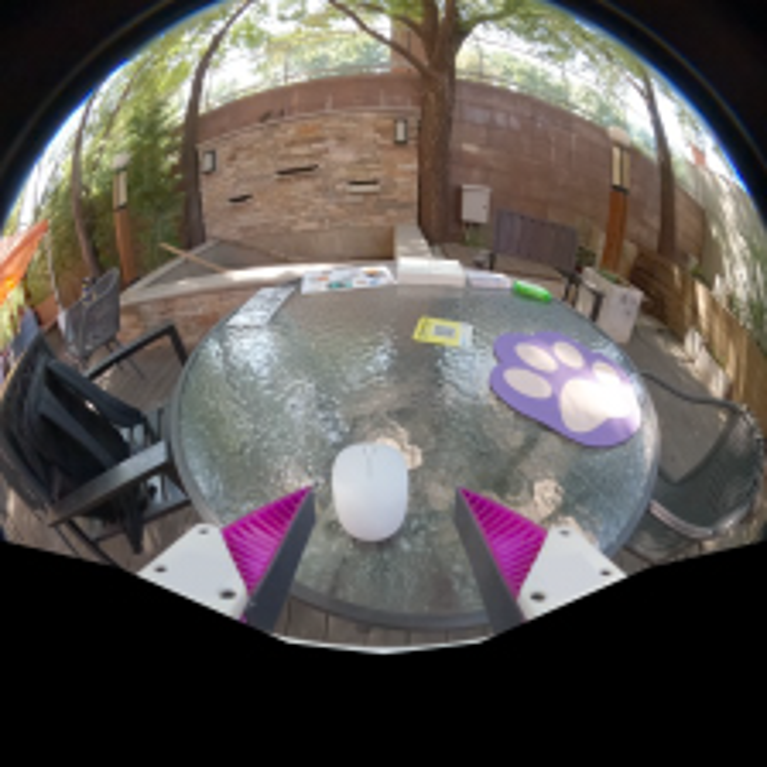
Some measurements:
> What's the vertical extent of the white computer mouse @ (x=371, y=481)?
3.0 centimetres
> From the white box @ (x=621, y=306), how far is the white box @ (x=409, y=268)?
217.9 centimetres
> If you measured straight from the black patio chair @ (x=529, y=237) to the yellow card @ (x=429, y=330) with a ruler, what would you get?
131.6 centimetres
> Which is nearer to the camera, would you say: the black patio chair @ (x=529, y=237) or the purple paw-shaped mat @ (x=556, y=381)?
the purple paw-shaped mat
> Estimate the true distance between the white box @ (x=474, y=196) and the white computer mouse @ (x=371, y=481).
344.9 centimetres
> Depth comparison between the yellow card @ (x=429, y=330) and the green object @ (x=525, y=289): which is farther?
the green object
